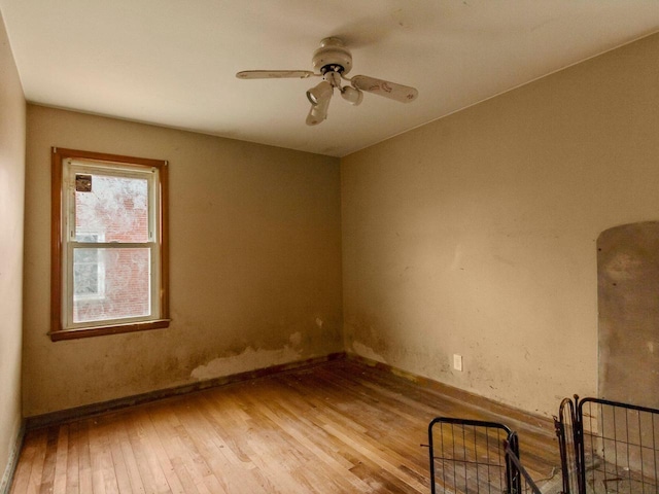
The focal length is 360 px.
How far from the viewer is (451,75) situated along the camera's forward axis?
8.20 feet

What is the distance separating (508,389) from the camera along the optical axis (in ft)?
9.04

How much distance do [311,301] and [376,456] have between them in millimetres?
2116

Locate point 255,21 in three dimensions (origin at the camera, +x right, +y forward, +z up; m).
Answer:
(-0.38, 1.88, 1.17)

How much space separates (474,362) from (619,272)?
1276 mm

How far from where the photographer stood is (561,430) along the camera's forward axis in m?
1.51

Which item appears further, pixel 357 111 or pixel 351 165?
pixel 351 165

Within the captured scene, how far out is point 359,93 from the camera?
6.61 feet

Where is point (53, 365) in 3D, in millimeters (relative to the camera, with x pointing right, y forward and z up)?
(-2156, 2824, -927)

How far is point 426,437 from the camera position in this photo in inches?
97.4

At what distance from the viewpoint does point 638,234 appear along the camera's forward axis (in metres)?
2.10

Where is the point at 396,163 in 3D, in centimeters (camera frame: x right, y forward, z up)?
(69, 372, 86)

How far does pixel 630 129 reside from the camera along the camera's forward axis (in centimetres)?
214

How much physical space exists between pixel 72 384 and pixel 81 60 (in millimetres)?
2397

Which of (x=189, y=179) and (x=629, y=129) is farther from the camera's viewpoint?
(x=189, y=179)

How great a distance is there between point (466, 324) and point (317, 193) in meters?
2.21

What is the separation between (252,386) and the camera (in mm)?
3537

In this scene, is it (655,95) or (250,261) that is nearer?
(655,95)

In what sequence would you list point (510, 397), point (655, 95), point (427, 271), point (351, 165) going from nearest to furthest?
point (655, 95) < point (510, 397) < point (427, 271) < point (351, 165)

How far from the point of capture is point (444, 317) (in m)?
3.24

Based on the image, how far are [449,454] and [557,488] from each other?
22.9 inches

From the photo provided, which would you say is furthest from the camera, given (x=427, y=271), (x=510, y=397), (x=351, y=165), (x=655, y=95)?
(x=351, y=165)

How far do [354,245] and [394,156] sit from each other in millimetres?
1130
